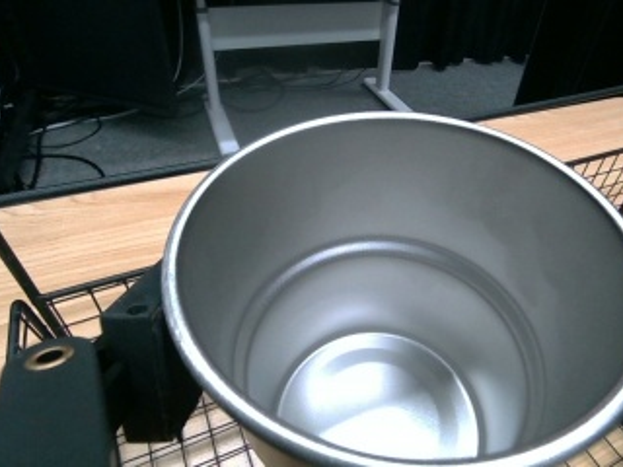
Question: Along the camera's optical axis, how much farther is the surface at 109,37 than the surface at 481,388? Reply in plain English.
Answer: By about 4.1ft.

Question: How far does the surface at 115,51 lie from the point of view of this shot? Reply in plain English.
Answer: Around 4.5ft.

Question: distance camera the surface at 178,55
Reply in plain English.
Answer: About 5.8ft.

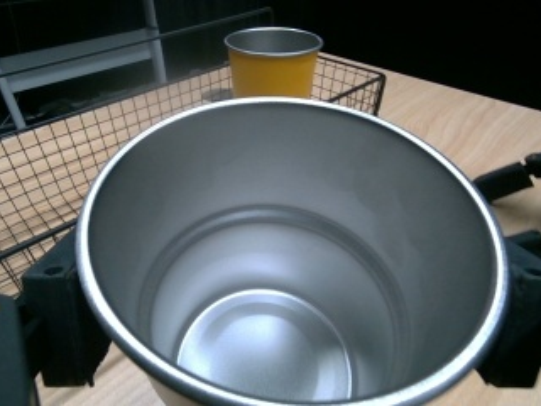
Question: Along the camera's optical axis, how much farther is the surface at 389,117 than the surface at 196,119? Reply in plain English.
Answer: By about 1.2ft.

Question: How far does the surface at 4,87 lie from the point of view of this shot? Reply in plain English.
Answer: Around 4.6ft.

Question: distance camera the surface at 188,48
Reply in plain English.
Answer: About 7.4ft.

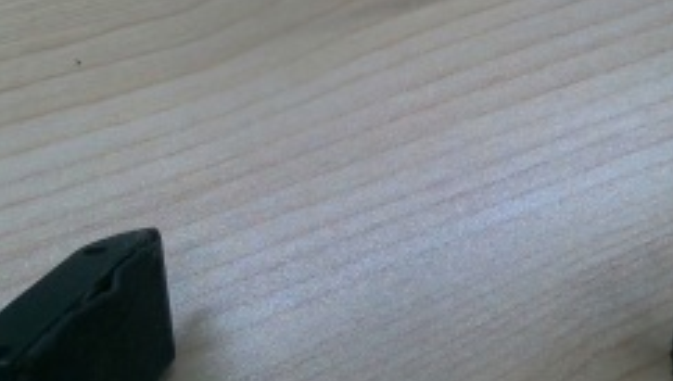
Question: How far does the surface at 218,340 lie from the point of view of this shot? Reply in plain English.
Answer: Around 0.3ft.

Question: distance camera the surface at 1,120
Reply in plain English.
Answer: About 0.4ft.

